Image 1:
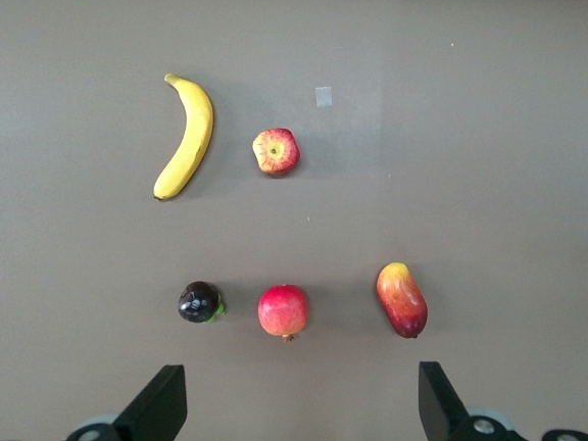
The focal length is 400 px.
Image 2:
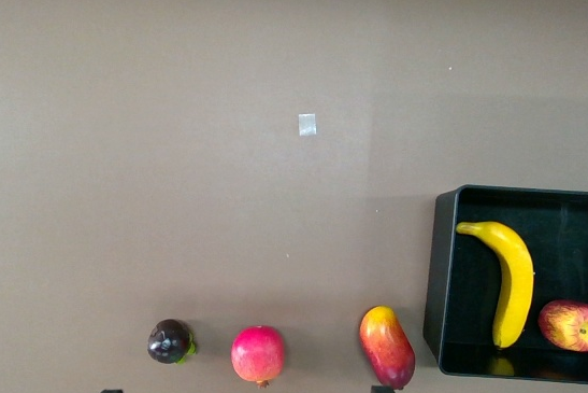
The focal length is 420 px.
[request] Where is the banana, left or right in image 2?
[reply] right
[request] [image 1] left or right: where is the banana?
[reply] left
